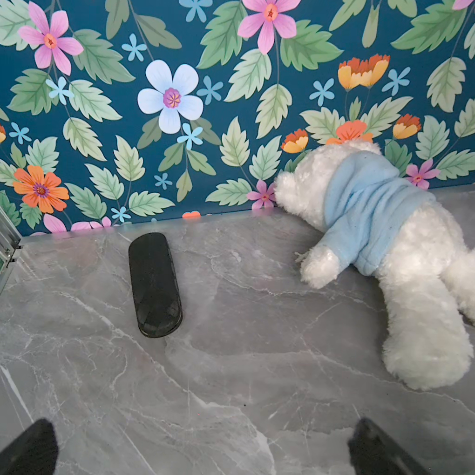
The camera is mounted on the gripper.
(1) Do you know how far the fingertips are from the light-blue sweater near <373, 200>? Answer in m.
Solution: 0.337 m
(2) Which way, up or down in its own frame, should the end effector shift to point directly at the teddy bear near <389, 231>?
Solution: down
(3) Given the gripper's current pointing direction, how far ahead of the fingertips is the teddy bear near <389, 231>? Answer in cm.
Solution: 24.8 cm
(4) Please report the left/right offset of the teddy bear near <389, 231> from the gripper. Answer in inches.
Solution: right: 7.7 in
